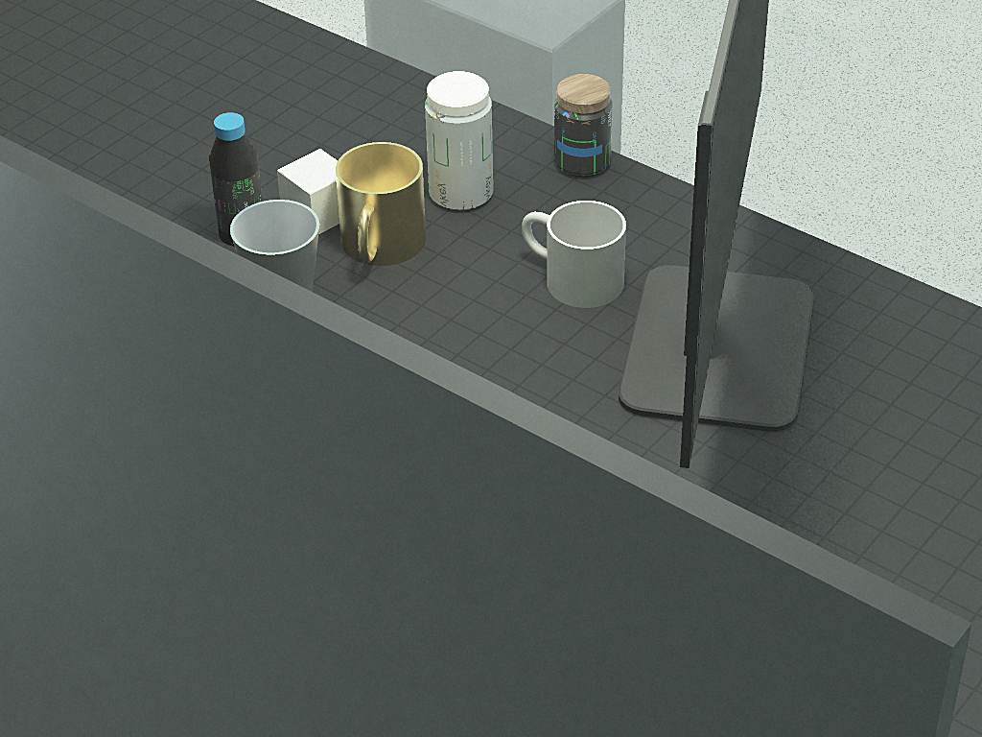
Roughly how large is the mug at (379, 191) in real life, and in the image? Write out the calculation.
True span ~ 12.8 cm
Opposite edges: (377, 142), (383, 265)
Apparent span = sqrt((383 - 377)**2 + (265 - 142)**2) = 123 px
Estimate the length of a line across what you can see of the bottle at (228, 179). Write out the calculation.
True span ~ 4.8 cm
Opposite edges: (211, 181), (259, 176)
Apparent span = sqrt((259 - 211)**2 + (181 - 176)**2) = 48 px
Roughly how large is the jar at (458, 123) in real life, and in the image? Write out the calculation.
True span ~ 14.6 cm
Opposite edges: (457, 71), (460, 209)
Apparent span = sqrt((460 - 457)**2 + (209 - 71)**2) = 138 px
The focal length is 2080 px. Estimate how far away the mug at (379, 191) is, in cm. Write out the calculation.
Distance from the camera = focal length * true span / apparent span = 2080 * 12.8 / 123 = 216.5 cm
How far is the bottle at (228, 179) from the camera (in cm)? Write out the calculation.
Distance from the camera = focal length * true span / apparent span = 2080 * 4.8 / 48 = 208.0 cm
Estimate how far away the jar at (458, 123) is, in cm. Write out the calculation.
Distance from the camera = focal length * true span / apparent span = 2080 * 14.6 / 138 = 220.1 cm
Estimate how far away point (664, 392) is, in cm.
197.5
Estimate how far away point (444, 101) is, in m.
2.119
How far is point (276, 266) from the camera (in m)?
2.033
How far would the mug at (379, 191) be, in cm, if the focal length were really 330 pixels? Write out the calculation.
Distance from the camera = focal length * true span / apparent span = 330 * 12.8 / 123 = 34.3 cm
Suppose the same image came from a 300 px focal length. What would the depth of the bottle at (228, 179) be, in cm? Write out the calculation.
Distance from the camera = focal length * true span / apparent span = 300 * 4.8 / 48 = 30.0 cm
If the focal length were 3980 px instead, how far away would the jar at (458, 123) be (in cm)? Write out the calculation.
Distance from the camera = focal length * true span / apparent span = 3980 * 14.6 / 138 = 421.1 cm
